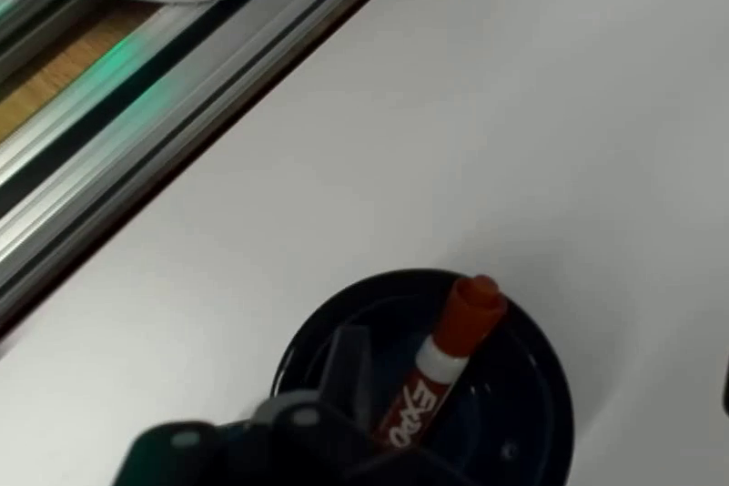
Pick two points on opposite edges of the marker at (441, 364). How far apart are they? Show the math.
Real size ≈ 1.6 cm
Edges: (419, 349), (458, 376)
Size in the image = √((458 − 419)² + (376 − 349)²) = 47 px
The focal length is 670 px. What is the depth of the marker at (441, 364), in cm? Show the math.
Depth = focal length × real size ÷ size in the image = 670 × 1.6 ÷ 47 = 22.8 cm
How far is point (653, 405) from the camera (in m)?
0.333
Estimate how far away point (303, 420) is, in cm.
11.3
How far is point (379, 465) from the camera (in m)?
0.094
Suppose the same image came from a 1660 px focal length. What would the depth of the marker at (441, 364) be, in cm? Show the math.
Depth = focal length × real size ÷ size in the image = 1660 × 1.6 ÷ 47 = 56.5 cm
